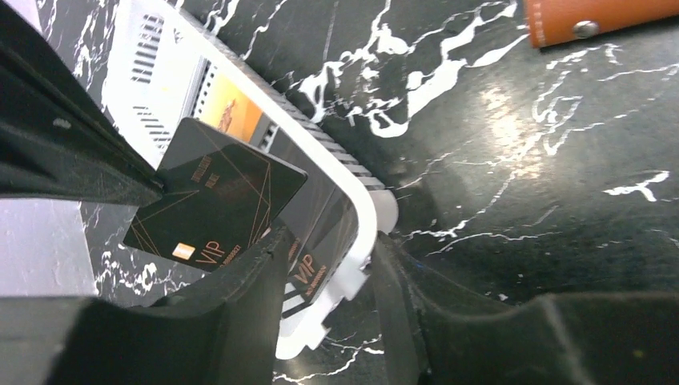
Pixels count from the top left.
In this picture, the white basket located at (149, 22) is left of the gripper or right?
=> Left.
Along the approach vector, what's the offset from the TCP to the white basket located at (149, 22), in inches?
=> 7.6 in.
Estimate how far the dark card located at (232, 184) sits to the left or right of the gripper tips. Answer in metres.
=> 0.042 m to the left.
